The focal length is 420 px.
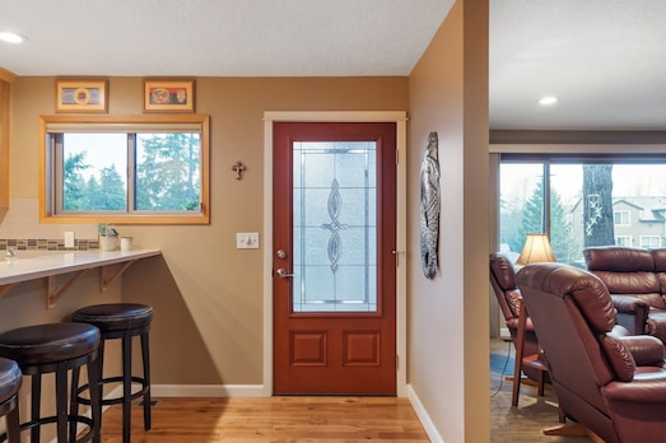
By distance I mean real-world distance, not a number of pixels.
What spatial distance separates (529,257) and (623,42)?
1.88 metres

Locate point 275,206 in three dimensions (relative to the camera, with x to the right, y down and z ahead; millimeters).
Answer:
(-442, -110, 3227)

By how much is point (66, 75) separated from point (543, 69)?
3.60 m

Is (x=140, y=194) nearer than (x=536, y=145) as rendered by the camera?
Yes

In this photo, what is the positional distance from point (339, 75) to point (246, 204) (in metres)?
1.21

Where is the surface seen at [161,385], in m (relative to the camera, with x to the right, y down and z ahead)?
(-1.31, 1.25, 3.15)

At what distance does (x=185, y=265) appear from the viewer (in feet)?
10.4

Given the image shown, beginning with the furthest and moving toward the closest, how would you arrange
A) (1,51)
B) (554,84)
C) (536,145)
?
1. (536,145)
2. (554,84)
3. (1,51)

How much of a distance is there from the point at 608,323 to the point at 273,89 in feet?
8.55

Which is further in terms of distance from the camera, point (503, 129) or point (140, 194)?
point (503, 129)

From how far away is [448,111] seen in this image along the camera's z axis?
2299 mm

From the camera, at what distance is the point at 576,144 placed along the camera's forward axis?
512 cm

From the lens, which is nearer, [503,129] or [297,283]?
[297,283]

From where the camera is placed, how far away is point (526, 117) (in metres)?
4.76

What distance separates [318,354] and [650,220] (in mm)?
4523

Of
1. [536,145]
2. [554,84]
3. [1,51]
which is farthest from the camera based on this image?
[536,145]

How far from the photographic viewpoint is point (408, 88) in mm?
3270

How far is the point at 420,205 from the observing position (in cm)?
281

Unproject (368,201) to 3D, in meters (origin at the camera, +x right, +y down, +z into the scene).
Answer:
(0.27, -0.15, 3.28)

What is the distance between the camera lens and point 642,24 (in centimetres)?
257

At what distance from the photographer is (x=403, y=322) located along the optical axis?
320cm

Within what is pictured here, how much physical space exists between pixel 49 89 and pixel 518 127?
15.7 feet

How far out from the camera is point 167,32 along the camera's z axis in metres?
2.51
